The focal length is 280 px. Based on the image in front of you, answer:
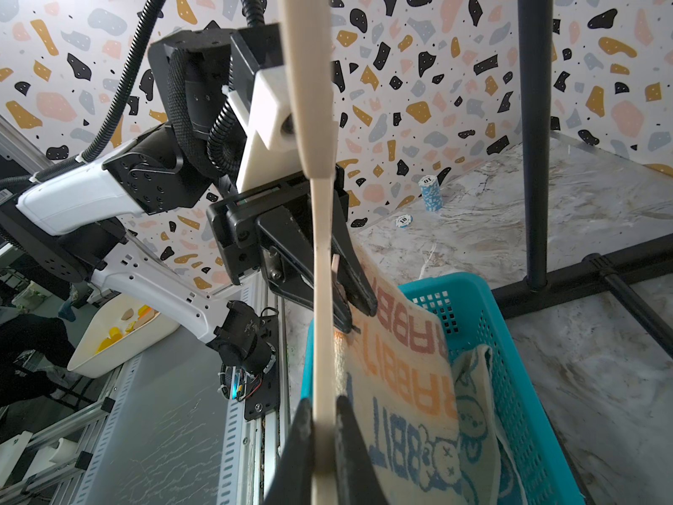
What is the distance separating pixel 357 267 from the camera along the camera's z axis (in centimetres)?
17.5

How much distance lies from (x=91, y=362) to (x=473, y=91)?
1201 millimetres

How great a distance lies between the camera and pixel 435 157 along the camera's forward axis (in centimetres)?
74.2

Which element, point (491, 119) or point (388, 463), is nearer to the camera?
point (388, 463)

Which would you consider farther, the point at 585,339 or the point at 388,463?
the point at 585,339

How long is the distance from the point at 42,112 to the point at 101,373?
0.654m

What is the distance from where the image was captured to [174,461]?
0.518 m

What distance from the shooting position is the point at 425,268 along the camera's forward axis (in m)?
0.569

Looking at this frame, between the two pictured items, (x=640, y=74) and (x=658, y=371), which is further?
(x=640, y=74)

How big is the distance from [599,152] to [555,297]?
0.358m

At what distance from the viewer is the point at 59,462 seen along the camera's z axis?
64.3 cm

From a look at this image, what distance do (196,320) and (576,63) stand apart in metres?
0.827

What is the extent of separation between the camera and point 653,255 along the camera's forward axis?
383 mm

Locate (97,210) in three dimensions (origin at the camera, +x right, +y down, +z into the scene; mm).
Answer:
(-273, -44, 310)

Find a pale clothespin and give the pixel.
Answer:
(335, 264)

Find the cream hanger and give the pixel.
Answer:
(322, 219)

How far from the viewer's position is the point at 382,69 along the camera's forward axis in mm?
613

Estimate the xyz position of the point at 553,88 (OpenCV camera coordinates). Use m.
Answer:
(0.474, -0.334, 0.638)

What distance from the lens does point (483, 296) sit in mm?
367
